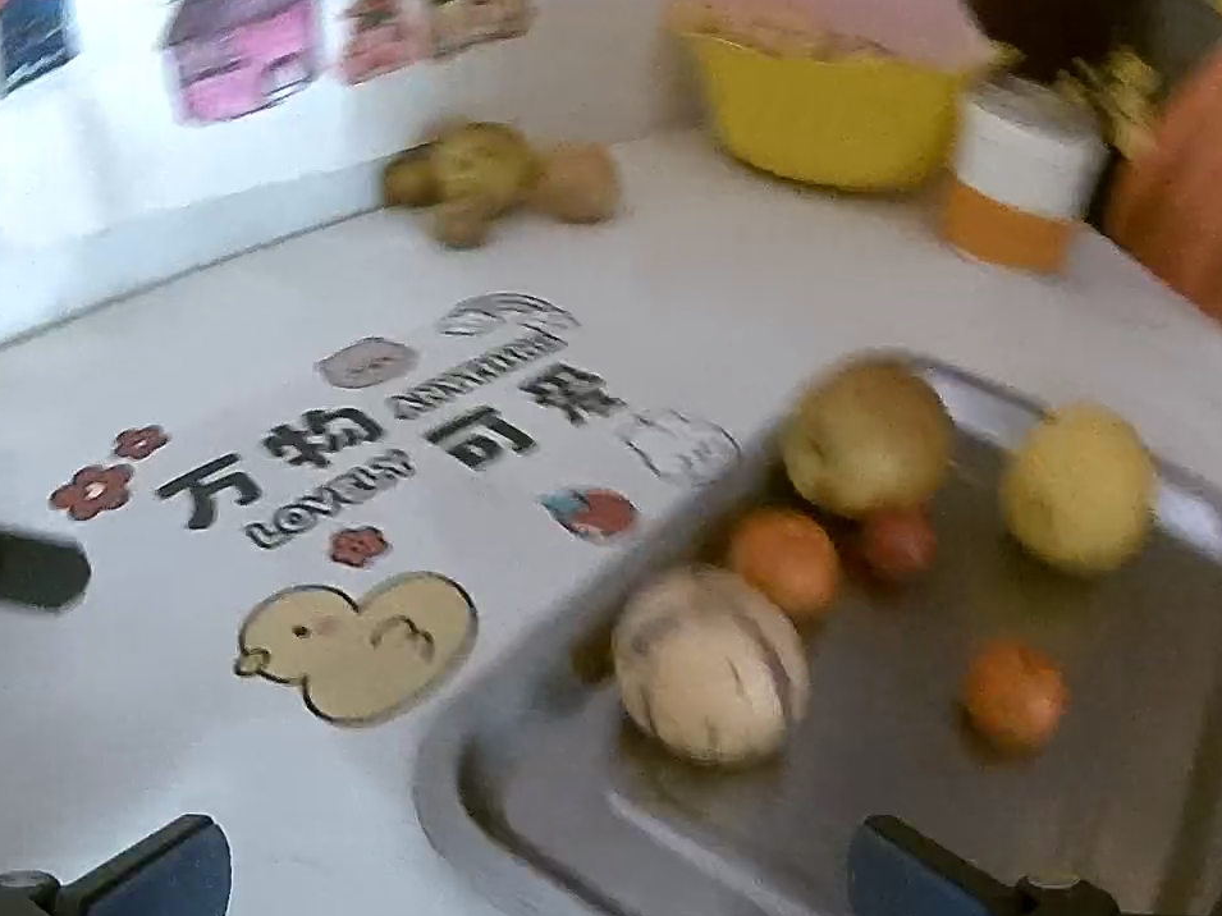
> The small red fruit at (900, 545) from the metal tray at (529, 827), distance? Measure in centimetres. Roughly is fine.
approx. 15 centimetres
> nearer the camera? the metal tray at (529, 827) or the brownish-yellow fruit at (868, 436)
the metal tray
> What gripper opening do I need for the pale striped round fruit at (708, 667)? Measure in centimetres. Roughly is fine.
approx. 5 centimetres
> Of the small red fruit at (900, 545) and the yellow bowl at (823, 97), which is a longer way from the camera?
the yellow bowl
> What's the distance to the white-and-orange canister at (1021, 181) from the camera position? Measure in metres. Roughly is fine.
approx. 0.45 metres
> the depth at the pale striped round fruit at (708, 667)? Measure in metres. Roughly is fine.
approx. 0.23 metres
